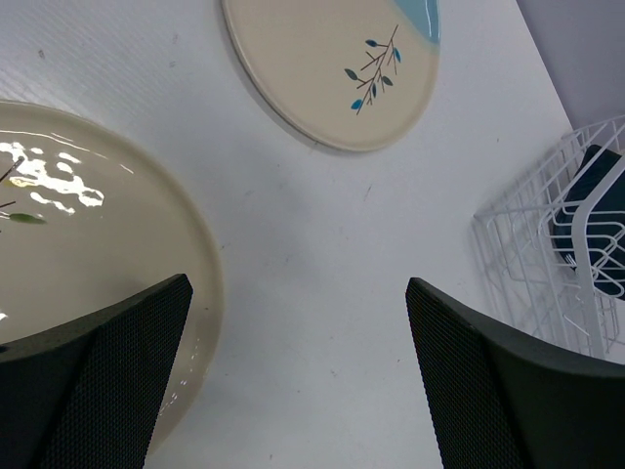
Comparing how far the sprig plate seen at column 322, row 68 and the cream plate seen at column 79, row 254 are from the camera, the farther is the sprig plate.
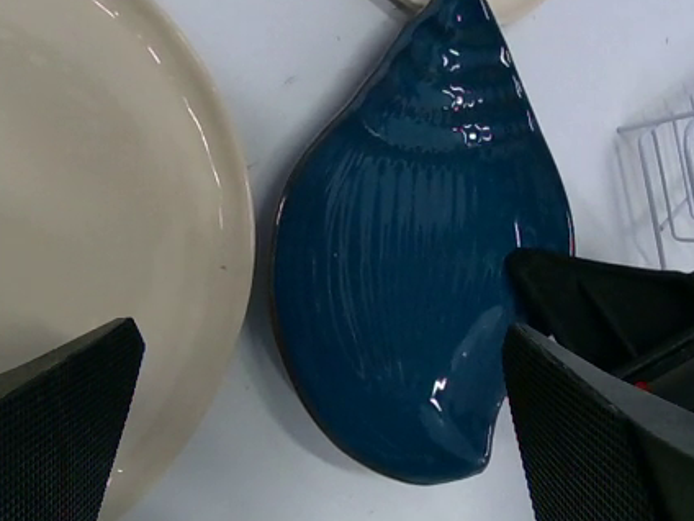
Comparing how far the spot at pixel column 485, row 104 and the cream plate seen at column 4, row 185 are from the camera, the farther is the spot at pixel column 485, row 104.
